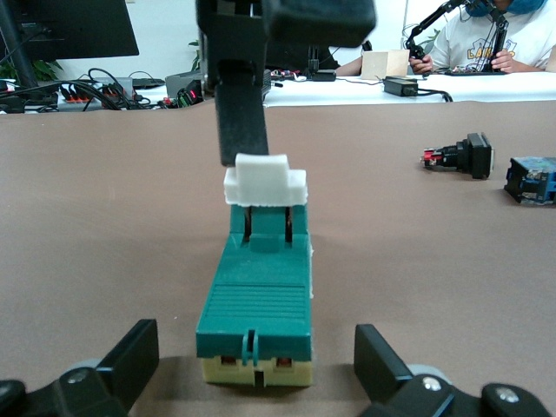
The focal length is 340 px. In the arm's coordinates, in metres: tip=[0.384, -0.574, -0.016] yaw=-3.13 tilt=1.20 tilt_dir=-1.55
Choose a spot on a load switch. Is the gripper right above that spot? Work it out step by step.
Load switch: pixel (257, 304)
Spot straight below the gripper: (259, 339)
Offset right in the image: about 0.002 m
Offset up in the image: about -0.015 m (measured in the arm's xy plane; from this camera angle, the point appears above the landing spot)
Image right, in the arm's axes = (cos(yaw), sin(yaw)) = (cos(-3.13), sin(-3.13)) = (-1.000, -0.012)
Image up, in the arm's axes = (-sin(yaw), cos(yaw)) = (0.012, -1.000)
Move = offset right * image right + offset up * image up = 0.002 * (-1.000, -0.012) + (-0.015) * (0.012, -1.000) = (-0.002, 0.015) m
Goal = tip + move = (0.384, -0.574) + (-0.002, 0.015) = (0.382, -0.559) m
Length of the move = sqrt((-0.002)^2 + 0.015^2) = 0.015 m
Lined up (within 0.02 m)? 0.015 < 0.02, so yes
